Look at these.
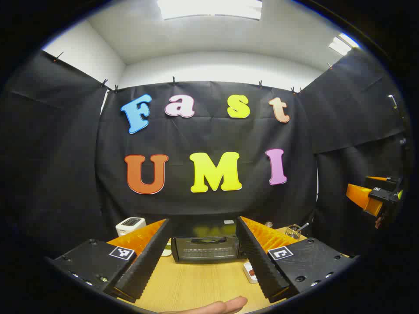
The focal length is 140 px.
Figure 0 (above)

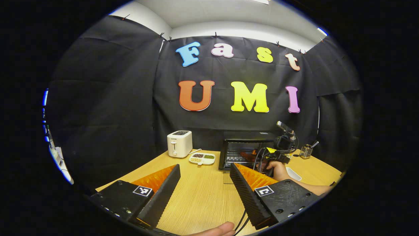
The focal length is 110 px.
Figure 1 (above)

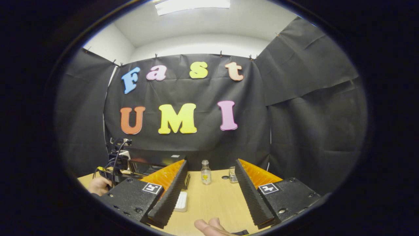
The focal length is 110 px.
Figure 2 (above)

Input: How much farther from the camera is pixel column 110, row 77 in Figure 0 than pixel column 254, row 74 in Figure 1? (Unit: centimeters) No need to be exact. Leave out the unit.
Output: 20
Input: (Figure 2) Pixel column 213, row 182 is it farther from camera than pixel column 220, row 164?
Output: no
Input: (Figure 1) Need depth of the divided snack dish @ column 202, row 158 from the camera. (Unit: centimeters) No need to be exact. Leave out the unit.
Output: 59
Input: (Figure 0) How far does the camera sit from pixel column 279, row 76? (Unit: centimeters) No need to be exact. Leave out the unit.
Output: 112
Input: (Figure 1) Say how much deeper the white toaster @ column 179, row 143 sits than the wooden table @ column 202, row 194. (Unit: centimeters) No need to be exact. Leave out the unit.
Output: 30
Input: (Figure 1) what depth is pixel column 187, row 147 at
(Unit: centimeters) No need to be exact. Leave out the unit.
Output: 66
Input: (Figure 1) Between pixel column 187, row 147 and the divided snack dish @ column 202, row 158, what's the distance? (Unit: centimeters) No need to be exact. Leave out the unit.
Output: 13
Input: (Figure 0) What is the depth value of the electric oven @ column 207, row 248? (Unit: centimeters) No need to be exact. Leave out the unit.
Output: 48
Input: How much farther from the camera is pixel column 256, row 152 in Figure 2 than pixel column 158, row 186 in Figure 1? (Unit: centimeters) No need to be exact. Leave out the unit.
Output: 81
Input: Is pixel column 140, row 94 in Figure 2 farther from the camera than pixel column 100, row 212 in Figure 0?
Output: yes
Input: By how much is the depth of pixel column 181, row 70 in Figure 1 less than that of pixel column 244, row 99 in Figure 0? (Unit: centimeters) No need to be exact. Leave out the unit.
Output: 13
